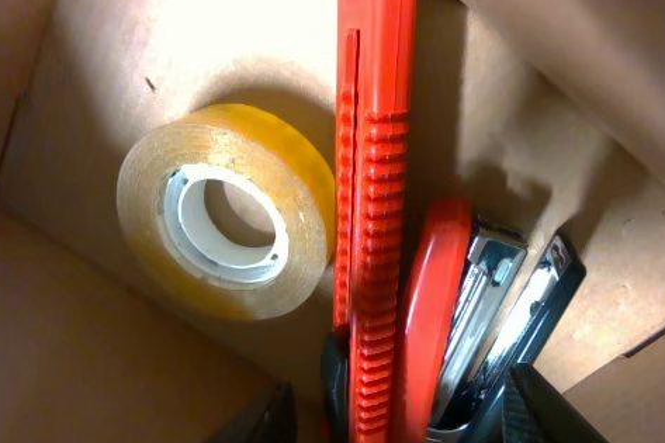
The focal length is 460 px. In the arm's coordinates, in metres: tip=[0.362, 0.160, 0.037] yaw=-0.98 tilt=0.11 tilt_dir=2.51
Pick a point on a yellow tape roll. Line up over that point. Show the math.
Yellow tape roll: at (234, 146)
Going straight down, the gripper lands at: (392, 347)
Offset right in the picture ≈ -0.039 m
Offset up in the picture ≈ 0.046 m
Picture right, in the arm's axes = (cos(yaw), sin(yaw)) = (cos(-0.98), sin(-0.98)) = (0.557, -0.830)
Picture up, in the arm's axes = (-sin(yaw), cos(yaw)) = (0.830, 0.557)
Move = offset right * picture right + offset up * picture up = -0.039 * (0.557, -0.830) + 0.046 * (0.830, 0.557) = (0.016, 0.058) m
Goal = tip + move = (0.362, 0.160) + (0.016, 0.058) = (0.378, 0.218) m
Length of the move = sqrt(0.016^2 + 0.058^2) = 0.060 m
Already lined up (within 0.02 m)? 0.060 >= 0.02, so no
